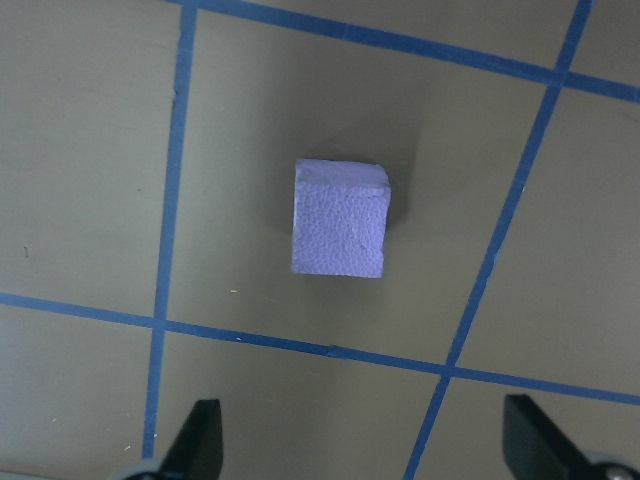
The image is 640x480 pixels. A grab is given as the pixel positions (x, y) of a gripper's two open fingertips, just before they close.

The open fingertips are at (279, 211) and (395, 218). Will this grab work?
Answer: Yes

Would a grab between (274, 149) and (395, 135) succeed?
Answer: No

